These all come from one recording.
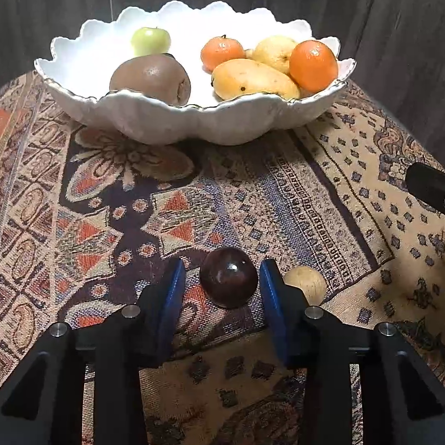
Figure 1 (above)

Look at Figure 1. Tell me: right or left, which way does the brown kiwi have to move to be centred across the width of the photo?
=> right
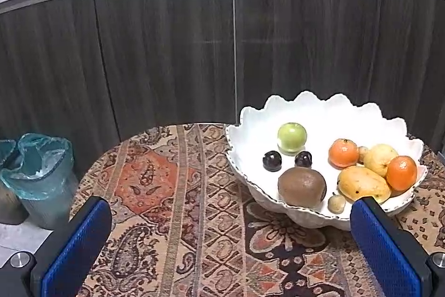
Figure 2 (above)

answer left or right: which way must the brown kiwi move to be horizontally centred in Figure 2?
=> left
